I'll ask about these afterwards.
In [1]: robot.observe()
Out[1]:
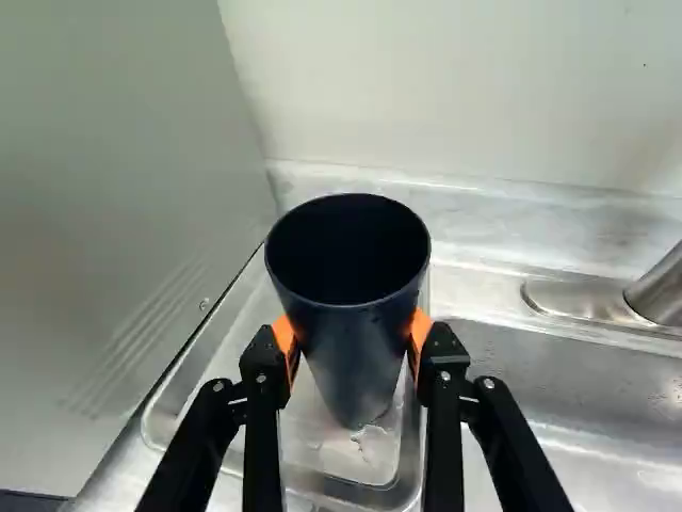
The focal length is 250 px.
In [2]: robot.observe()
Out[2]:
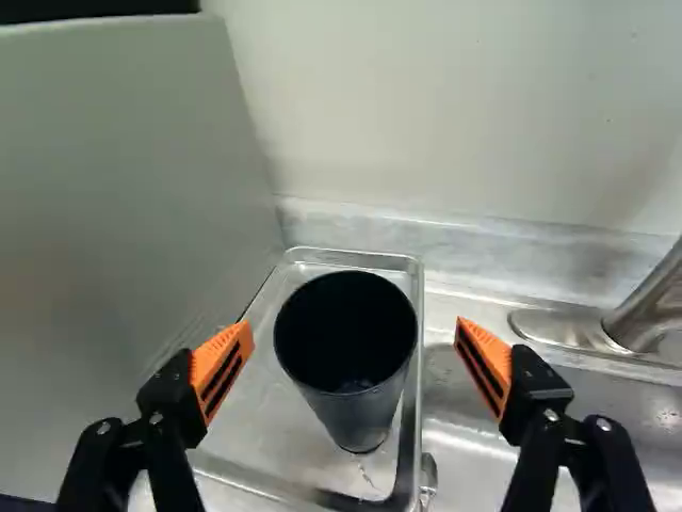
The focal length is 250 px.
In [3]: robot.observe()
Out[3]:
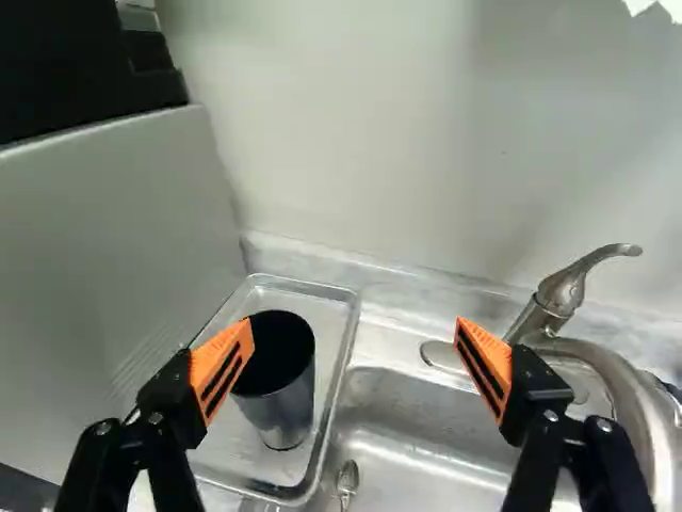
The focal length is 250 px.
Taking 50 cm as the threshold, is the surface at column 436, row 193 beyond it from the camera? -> No
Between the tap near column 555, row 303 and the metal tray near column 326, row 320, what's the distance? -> ~34.0 cm
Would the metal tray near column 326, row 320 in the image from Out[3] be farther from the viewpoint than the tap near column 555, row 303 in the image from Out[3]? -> Yes
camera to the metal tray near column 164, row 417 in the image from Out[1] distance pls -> ~22.3 cm
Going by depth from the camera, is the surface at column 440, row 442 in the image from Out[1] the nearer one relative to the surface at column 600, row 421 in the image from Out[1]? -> Yes
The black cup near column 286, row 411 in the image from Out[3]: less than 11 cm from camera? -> No
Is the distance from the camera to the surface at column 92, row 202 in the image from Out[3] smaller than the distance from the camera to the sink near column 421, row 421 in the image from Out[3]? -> Yes
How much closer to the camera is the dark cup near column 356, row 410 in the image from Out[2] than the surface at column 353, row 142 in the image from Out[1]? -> 21.0 cm
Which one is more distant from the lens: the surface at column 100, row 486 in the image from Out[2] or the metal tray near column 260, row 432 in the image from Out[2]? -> The metal tray near column 260, row 432 in the image from Out[2]
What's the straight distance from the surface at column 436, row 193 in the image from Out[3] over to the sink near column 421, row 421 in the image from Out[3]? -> ~39.5 cm
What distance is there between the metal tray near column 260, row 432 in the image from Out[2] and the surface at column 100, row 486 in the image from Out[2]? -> ~20.4 cm
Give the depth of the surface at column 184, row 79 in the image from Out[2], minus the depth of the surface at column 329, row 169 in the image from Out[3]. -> -18.8 cm
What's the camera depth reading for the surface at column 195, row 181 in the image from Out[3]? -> ~32.7 cm
